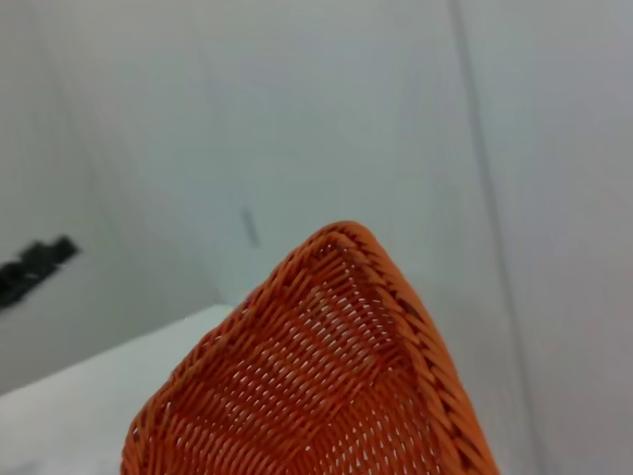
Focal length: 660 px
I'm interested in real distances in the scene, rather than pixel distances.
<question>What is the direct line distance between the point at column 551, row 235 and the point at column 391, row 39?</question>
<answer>~0.149 metres</answer>
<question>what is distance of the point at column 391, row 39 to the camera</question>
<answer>~0.394 metres</answer>
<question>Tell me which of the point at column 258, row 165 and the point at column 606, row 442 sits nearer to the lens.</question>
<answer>The point at column 606, row 442</answer>
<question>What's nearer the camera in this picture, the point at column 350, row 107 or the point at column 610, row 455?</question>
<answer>The point at column 610, row 455</answer>
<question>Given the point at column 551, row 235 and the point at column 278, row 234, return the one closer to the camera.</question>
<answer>The point at column 551, row 235</answer>
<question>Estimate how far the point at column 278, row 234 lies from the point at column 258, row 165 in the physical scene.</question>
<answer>~0.073 metres</answer>
